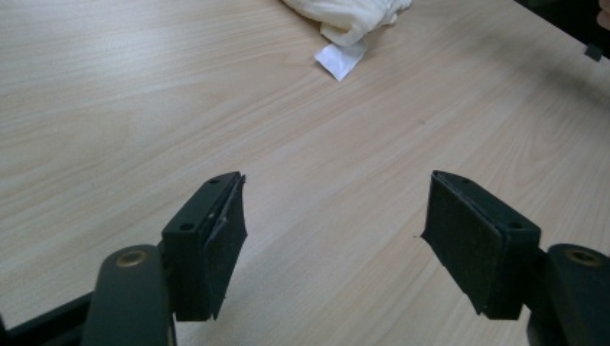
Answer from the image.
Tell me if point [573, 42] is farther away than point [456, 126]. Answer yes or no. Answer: Yes
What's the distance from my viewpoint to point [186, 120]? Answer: Around 0.184 m
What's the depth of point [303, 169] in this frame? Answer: Around 0.186 m
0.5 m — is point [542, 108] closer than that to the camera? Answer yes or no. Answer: Yes
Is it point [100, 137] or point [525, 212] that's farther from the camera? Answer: Point [525, 212]
